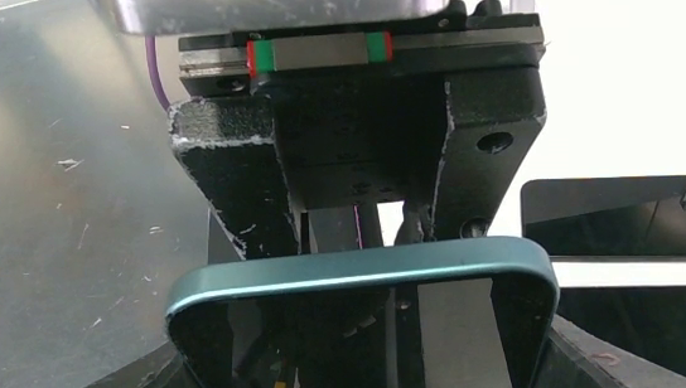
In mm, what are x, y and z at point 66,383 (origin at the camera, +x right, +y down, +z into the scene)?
(-217, 149, 428)

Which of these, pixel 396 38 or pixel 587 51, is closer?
pixel 396 38

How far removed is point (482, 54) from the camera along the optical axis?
121 millimetres

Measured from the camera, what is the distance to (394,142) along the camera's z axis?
0.143 m

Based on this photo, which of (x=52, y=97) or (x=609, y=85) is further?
(x=52, y=97)

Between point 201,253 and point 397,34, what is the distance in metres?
0.379

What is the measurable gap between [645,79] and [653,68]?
0.016m

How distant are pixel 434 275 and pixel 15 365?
0.470m

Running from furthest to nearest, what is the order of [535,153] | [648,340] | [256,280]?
[535,153], [648,340], [256,280]

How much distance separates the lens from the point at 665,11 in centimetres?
50.9

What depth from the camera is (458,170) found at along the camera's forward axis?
0.445 ft

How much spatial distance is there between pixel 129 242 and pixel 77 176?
0.111m

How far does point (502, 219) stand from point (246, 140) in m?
0.335

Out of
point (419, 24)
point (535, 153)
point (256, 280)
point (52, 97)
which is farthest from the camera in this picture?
point (52, 97)

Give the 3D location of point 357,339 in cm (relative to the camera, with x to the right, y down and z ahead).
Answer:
(0.3, 3.0, 11.0)

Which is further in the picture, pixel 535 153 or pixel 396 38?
pixel 535 153

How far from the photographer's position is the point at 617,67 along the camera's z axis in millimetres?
483

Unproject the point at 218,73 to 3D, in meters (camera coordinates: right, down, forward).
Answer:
(-0.027, -0.026, 0.123)

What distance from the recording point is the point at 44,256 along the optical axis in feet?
1.665

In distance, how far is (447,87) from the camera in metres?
0.123

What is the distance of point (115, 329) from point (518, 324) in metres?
0.416

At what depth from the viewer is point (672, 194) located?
0.398 metres

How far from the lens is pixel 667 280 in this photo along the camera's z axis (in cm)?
36.4
